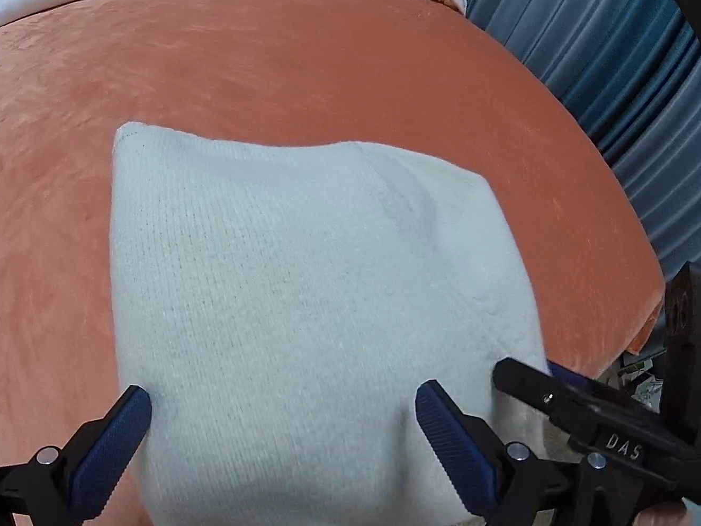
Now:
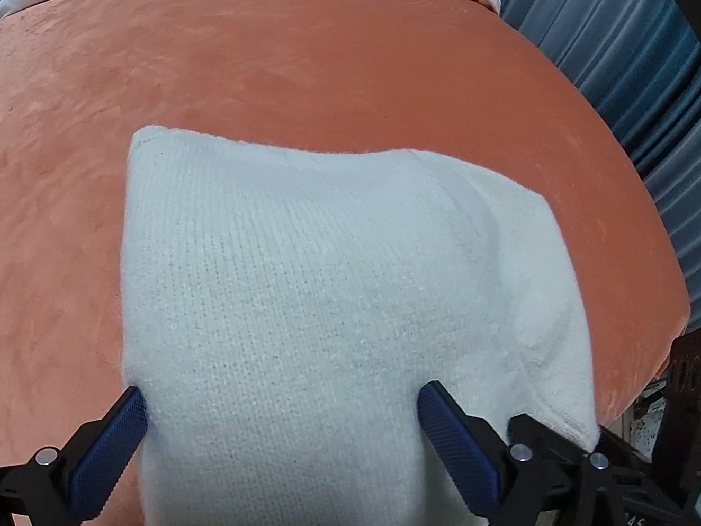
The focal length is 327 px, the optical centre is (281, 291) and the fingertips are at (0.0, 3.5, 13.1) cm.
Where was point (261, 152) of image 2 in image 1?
[228, 147]
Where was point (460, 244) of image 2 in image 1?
[401, 225]
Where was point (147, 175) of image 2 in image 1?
[131, 163]
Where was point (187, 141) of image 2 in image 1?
[163, 136]
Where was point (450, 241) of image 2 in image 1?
[392, 222]
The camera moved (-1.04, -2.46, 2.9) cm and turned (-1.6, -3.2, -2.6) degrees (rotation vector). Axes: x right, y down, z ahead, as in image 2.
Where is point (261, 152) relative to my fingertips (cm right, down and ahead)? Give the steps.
Same point in image 1: (228, 147)
Lens distortion: too large to triangulate
Estimated depth ≈ 15.8 cm
Right of the camera ≈ -1.0 cm
Down from the camera ≈ -7.2 cm
From the fingertips = (right, down, depth) − fingertips = (-1.0, -7.2, 15.8) − (0.0, 3.5, 13.1) = (-1.0, -10.7, 2.7) cm
Between the fingers? no
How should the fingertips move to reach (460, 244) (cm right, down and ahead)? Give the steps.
Same point in image 1: (401, 225)
Lens distortion: too large to triangulate
Estimated depth ≈ 13.5 cm
Right of the camera ≈ 8.3 cm
Down from the camera ≈ -2.2 cm
From the fingertips = (right, down, depth) − fingertips = (8.3, -2.2, 13.5) − (0.0, 3.5, 13.1) = (8.3, -5.7, 0.4) cm
Between the fingers? no
